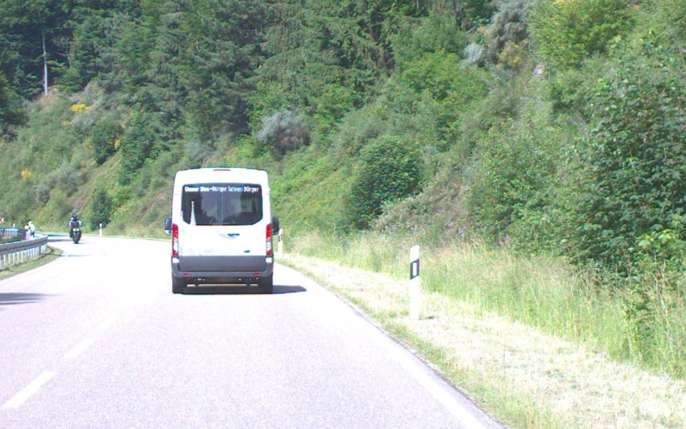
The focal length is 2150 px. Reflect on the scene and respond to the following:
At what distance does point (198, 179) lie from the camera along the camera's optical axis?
4108 cm

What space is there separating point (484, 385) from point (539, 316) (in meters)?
10.3

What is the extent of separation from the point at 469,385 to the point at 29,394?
401 cm

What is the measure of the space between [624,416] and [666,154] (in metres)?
15.5

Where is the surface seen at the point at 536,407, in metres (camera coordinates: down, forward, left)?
(1.49, 16.74, -1.50)

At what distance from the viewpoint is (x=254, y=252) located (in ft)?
134

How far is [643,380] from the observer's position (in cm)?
1961

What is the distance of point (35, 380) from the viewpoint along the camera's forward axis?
775 inches

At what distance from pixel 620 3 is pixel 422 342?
118 feet

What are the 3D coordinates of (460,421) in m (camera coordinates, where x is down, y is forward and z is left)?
(1.52, 16.00, -0.87)

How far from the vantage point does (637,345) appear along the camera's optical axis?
22.2m

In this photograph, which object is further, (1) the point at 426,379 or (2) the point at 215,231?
(2) the point at 215,231

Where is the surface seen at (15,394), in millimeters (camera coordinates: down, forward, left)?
(1524, 18209, 2784)

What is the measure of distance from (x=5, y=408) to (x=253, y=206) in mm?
24415

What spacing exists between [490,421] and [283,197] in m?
25.2

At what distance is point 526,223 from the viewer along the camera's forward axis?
49352mm

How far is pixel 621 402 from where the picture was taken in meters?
17.4

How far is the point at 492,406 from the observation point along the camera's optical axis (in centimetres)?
1740

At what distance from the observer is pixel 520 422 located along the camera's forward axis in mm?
16124
